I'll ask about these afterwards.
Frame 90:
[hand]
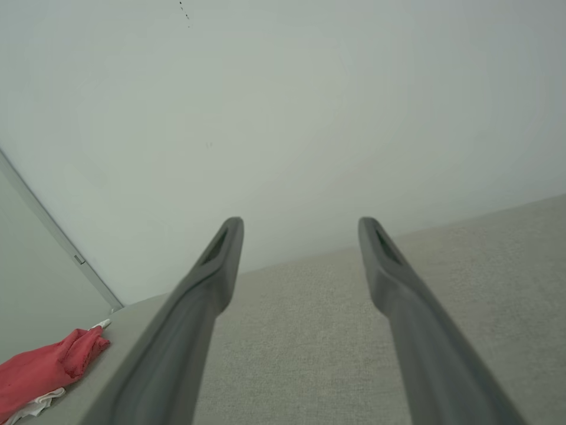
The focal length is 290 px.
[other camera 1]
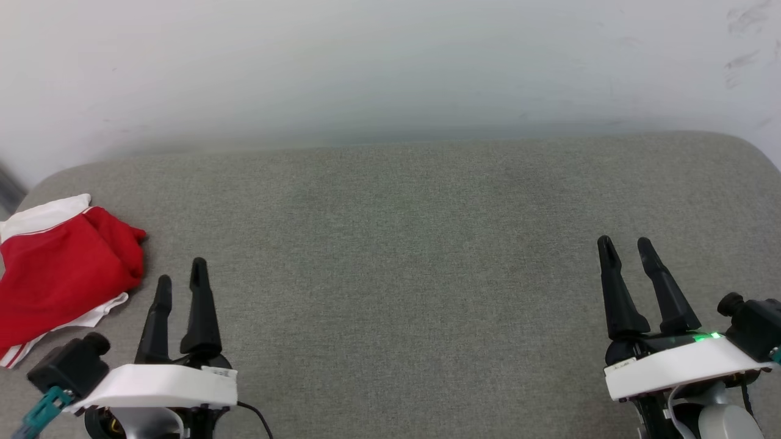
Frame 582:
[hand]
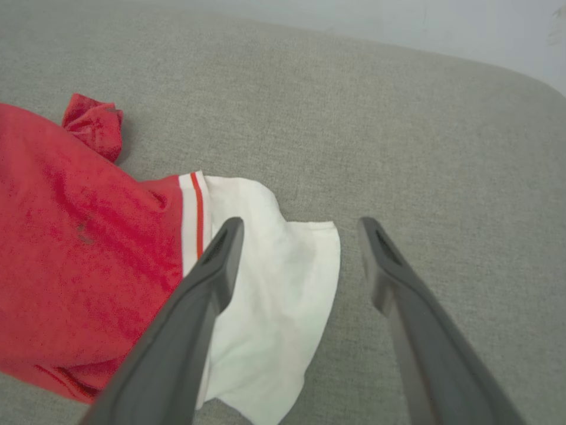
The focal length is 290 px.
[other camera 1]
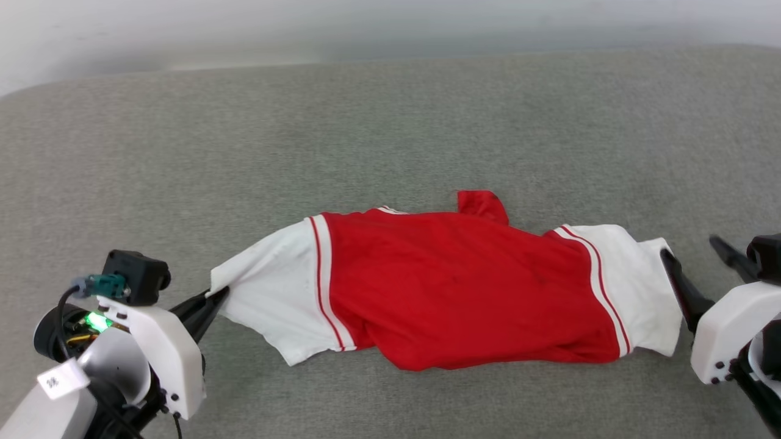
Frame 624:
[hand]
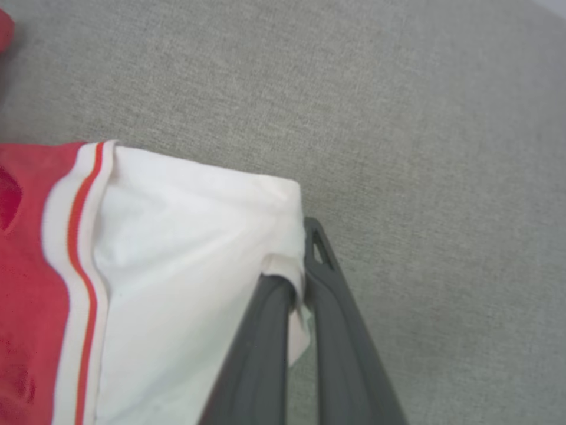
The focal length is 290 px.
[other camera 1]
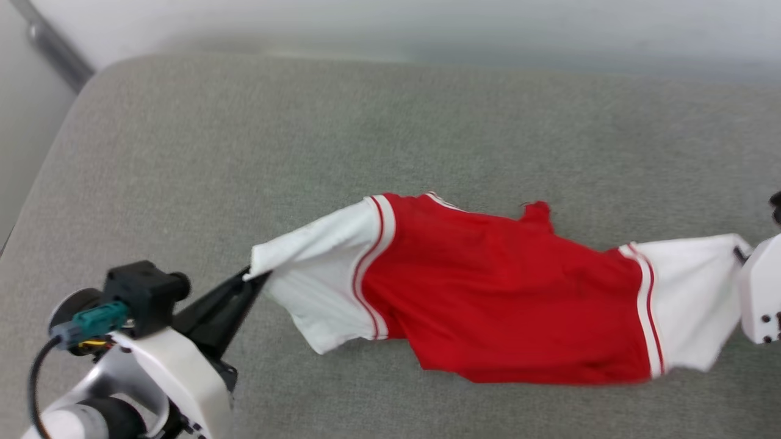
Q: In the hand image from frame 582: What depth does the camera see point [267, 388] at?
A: 15.4 cm.
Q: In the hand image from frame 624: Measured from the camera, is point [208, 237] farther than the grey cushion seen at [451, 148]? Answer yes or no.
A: No.
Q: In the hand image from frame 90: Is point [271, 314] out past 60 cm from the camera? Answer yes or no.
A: No.
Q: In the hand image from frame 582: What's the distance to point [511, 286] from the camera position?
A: 19.1 cm.
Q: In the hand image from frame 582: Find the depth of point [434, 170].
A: 23.3 cm.
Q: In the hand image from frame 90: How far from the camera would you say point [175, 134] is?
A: 68.5 cm.
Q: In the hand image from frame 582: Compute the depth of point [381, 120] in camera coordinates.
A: 25.6 cm.
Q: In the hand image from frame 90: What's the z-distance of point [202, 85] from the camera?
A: 61.6 cm.
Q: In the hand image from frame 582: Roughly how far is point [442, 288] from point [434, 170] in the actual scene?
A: 9.9 cm.
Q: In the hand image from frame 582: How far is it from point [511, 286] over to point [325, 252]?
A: 13.6 cm.
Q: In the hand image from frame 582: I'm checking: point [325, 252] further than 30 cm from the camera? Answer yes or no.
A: No.
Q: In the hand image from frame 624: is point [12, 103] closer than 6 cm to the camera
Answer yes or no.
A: No.
